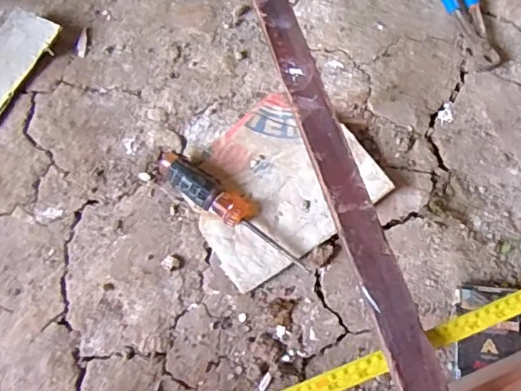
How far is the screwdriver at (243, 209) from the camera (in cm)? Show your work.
Edges: (158, 168), (311, 270)
True size across the line of sight: about 19.6 cm
Size in the image = sqrt((311 - 158)^2 + (270 - 168)^2) = 184 px
Focal length: about 500 px
Depth = focal length * true size / size in the image = 500 * 19.6 / 184 = 53.3 cm
